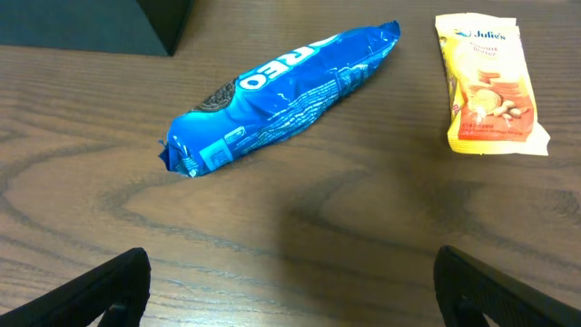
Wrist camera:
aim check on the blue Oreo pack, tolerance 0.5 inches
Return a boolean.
False
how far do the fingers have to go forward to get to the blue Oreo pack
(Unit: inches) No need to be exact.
5 inches
